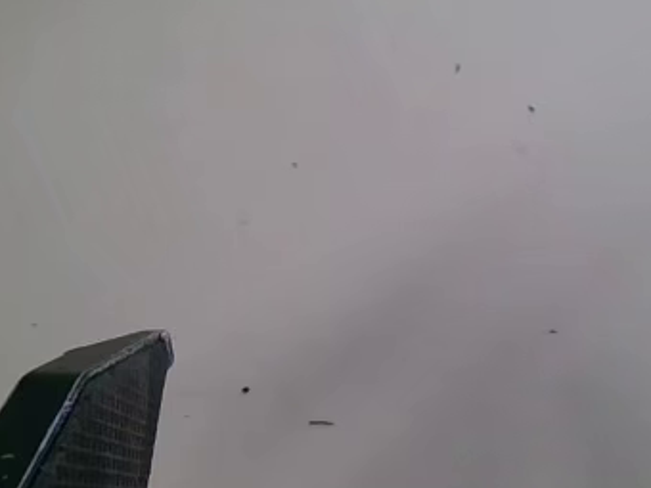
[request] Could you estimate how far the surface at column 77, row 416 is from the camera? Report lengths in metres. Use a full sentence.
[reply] The camera sees the surface at column 77, row 416 at a depth of 0.071 metres.
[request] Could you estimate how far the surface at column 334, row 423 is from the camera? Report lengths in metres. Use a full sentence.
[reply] The camera sees the surface at column 334, row 423 at a depth of 0.173 metres.
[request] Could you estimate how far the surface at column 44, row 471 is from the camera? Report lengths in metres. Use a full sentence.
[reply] The camera sees the surface at column 44, row 471 at a depth of 0.063 metres.
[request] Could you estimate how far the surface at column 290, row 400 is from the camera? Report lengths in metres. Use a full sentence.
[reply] The camera sees the surface at column 290, row 400 at a depth of 0.178 metres.
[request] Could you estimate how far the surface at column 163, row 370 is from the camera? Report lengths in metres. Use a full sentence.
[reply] The camera sees the surface at column 163, row 370 at a depth of 0.099 metres.
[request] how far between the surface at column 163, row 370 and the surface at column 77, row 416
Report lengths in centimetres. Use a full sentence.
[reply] The real-world distance between the surface at column 163, row 370 and the surface at column 77, row 416 is approximately 2.9 centimetres.
